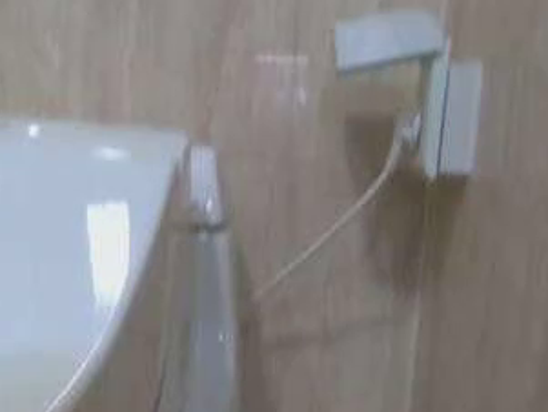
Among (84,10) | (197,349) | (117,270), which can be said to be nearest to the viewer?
(117,270)

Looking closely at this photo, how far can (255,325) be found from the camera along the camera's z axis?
76.4cm

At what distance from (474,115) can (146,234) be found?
1.312ft

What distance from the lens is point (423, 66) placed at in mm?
676

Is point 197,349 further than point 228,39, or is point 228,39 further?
point 228,39

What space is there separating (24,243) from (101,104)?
0.457m

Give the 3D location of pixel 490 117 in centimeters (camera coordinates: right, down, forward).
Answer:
(21.0, -6.4, 61.3)

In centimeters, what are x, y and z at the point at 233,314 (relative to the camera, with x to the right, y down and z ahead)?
(-4.4, 8.6, 62.7)

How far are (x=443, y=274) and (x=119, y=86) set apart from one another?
0.448 meters

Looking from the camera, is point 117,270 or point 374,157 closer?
point 117,270

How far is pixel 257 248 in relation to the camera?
0.801 meters

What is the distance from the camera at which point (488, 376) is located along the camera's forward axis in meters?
0.543

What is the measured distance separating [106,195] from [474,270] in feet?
1.230

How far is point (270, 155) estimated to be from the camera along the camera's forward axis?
80.4cm

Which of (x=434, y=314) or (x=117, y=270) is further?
(x=434, y=314)

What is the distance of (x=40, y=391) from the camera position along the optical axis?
0.860 feet

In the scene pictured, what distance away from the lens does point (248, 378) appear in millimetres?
761

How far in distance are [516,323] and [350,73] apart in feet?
0.885

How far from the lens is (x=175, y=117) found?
795 millimetres

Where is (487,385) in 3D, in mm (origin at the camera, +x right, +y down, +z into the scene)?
(192, 122, 544)

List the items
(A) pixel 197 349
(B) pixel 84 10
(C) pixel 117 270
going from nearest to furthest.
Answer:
(C) pixel 117 270 < (A) pixel 197 349 < (B) pixel 84 10

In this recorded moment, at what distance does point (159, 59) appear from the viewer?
2.610 ft

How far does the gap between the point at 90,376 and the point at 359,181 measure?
1.865 feet
